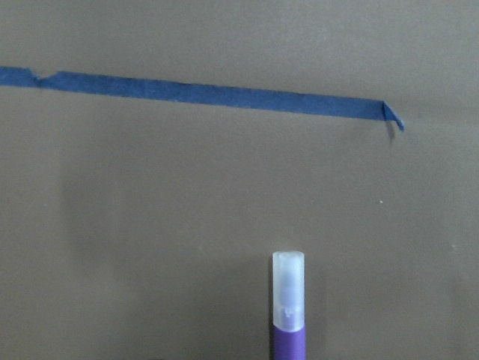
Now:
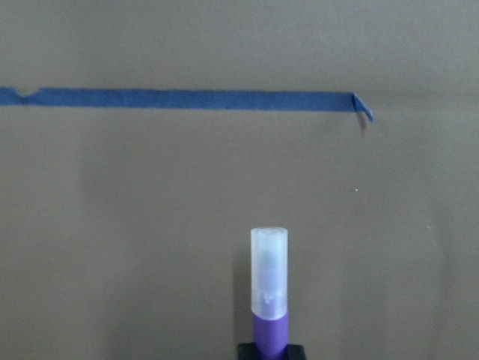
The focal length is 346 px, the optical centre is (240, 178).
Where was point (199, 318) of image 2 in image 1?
[204, 328]
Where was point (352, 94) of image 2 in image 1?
[382, 103]
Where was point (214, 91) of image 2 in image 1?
[240, 88]
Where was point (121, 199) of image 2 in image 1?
[133, 193]
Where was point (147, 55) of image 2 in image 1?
[174, 47]
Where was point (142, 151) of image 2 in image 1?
[160, 145]
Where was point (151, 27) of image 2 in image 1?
[181, 18]
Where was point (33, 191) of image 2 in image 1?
[39, 178]
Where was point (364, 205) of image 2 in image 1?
[388, 218]
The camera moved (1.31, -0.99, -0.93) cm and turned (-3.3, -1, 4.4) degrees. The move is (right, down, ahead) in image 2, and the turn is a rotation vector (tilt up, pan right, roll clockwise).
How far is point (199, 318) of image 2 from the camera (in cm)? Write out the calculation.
Match in image 1: (204, 328)
Lens distortion: small
Corrected for the turn = (204, 328) rotated by (3.3, 1, -4.4) degrees = (221, 307)
Parallax in x = 221 - 199 = 22 px
Pixels from centre = 221 - 240 = -19 px
Depth = (focal length × move right - pixels from centre × move ahead) / parallax = (346 × 1.31 - (-19) × (-0.93)) / 22 = (453.26 - 17.67) / 22 = 435.59 / 22 = 19.8 cm
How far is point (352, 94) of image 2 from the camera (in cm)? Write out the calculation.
Match in image 1: (382, 103)
Lens distortion: small
Corrected for the turn = (382, 103) rotated by (3.3, 1, -4.4) degrees = (384, 70)
Parallax in x = 384 - 352 = 32 px
Pixels from centre = 384 - 240 = 144 px
Depth = (focal length × move right - pixels from centre × move ahead) / parallax = (346 × 1.31 - 144 × (-0.93)) / 32 = (453.26 - (-133.92)) / 32 = 587.18 / 32 = 18.3 cm
